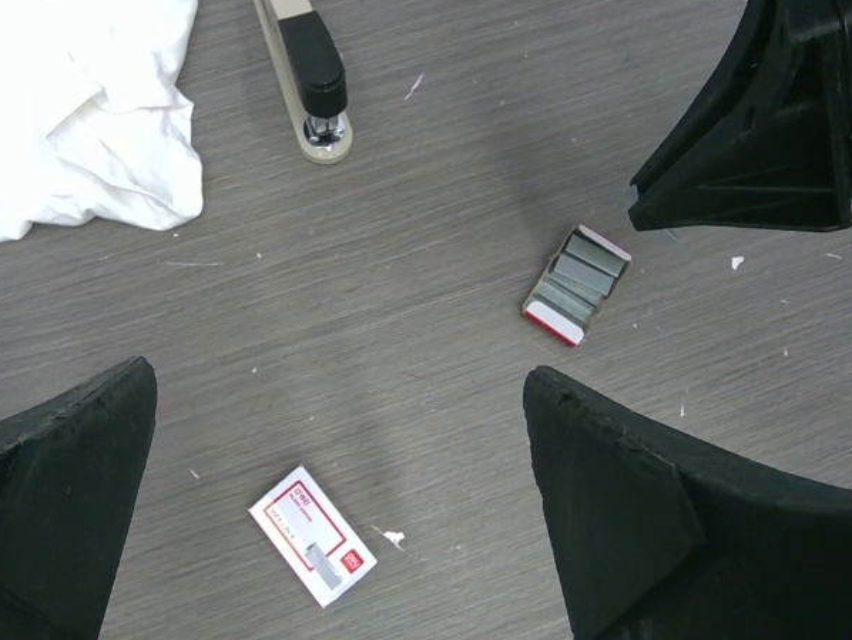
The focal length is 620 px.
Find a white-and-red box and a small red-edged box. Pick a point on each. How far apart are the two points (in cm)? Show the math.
White-and-red box: pixel (302, 522), depth ≈ 34.2 cm
Small red-edged box: pixel (587, 268), depth ≈ 38.3 cm
Gap in the image plane ≈ 22.6 cm
Depth gap = 38.3 − 34.2 = 4.1 cm
Distance = √(gap in the image plane² + depth gap²) = √(22.6² + 4.1²) = 23.0 cm
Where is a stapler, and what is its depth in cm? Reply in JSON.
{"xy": [307, 59], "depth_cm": 35.1}
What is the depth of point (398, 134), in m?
0.413
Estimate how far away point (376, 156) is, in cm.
40.9
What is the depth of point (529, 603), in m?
0.345
